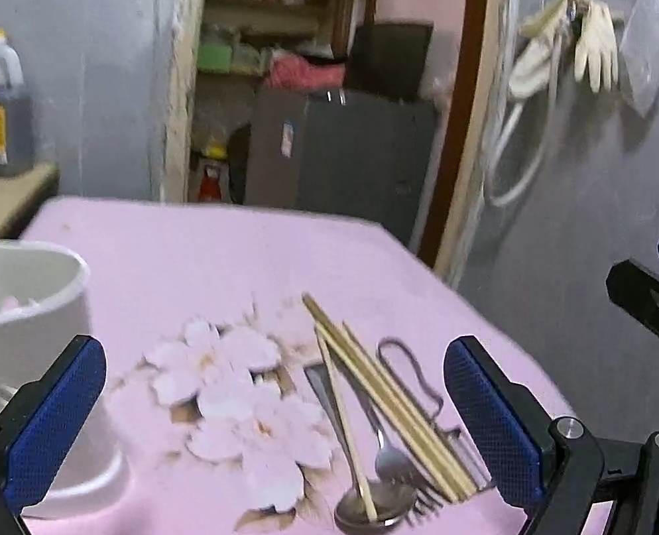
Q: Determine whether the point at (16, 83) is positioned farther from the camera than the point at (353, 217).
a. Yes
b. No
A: b. No
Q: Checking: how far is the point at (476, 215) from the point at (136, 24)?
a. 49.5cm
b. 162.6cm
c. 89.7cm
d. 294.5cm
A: c. 89.7cm
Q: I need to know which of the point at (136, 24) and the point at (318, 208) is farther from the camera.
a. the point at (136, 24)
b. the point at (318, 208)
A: b. the point at (318, 208)
